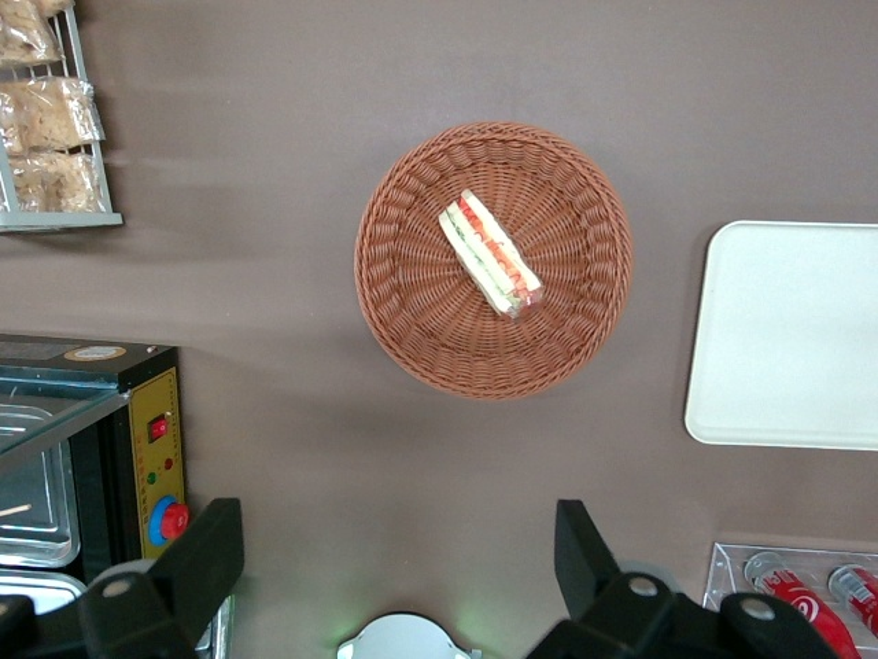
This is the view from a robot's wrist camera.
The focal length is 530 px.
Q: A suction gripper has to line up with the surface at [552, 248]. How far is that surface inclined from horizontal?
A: Approx. 1°
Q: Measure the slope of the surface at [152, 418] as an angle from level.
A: Approx. 88°
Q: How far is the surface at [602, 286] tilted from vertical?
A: Approx. 31°
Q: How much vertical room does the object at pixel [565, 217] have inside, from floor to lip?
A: Approx. 2 inches
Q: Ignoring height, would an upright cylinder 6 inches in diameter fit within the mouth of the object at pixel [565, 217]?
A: Yes
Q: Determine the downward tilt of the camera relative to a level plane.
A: Approx. 77°
